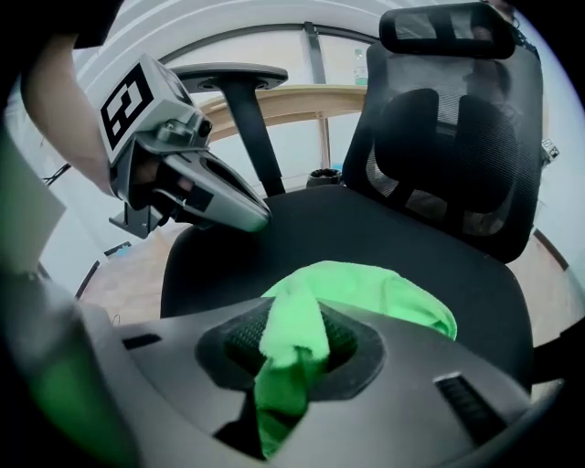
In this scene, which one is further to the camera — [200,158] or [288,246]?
[288,246]

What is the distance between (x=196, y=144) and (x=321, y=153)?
1573mm

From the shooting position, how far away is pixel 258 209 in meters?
0.126

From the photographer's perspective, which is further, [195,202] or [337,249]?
[337,249]

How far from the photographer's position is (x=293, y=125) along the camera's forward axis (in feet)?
3.883

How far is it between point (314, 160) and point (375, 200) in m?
1.368

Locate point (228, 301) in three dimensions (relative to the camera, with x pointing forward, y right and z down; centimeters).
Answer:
(13.0, -7.0, 7.4)

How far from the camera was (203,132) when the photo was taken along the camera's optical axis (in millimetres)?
108

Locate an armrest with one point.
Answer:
[228, 73]

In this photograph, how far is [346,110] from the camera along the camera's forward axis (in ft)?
1.483

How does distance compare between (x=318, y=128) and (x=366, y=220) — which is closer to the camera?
(x=366, y=220)

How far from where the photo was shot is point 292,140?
128.5 centimetres

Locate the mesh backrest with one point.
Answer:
(447,147)

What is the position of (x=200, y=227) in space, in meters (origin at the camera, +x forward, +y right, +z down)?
(0.155, -0.117, -0.005)

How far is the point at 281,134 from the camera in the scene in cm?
123.1

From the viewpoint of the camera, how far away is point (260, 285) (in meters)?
0.143

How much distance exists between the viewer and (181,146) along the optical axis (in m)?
0.089

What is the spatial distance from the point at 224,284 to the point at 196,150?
0.149 m

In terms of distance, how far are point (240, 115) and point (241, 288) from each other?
292 millimetres

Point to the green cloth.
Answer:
[385, 297]
